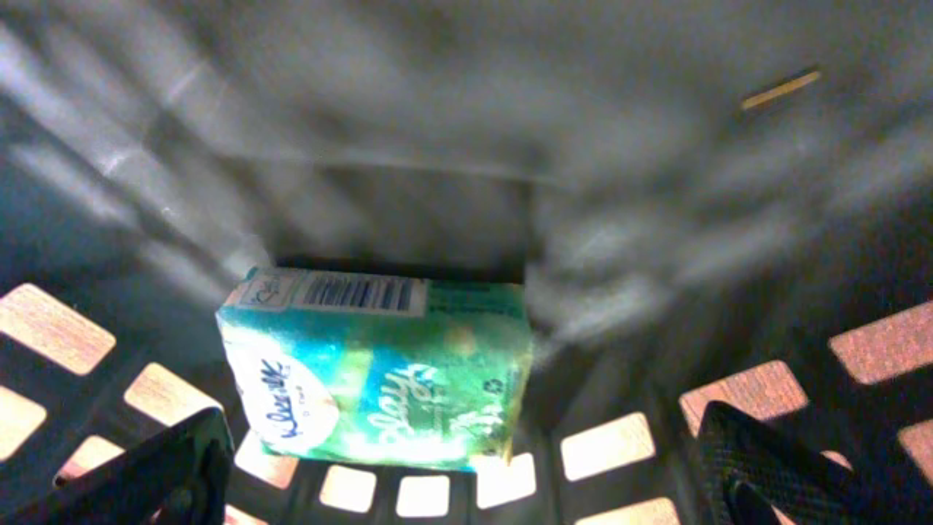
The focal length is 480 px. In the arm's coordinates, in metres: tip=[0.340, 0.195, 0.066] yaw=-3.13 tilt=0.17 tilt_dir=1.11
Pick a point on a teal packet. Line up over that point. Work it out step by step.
Teal packet: pixel (381, 359)
Where the gripper would land: (472, 345)
Error right in the picture ≈ -0.022 m
Error up in the picture ≈ -0.003 m
Picture right, in the arm's axes = (cos(yaw), sin(yaw)) = (cos(-3.13), sin(-3.13)) = (-1.000, -0.012)
Picture up, in the arm's axes = (-sin(yaw), cos(yaw)) = (0.012, -1.000)
Move = error right × picture right + error up × picture up = -0.022 × (-1.000, -0.012) + (-0.003) × (0.012, -1.000) = (0.022, 0.003) m
New position = tip + move = (0.340, 0.195) + (0.022, 0.003) = (0.362, 0.198) m
Length of the move = √(0.022² + 0.003²) = 0.022 m
Lined up already (within 0.02 m)? 0.022 ≥ 0.02, so no
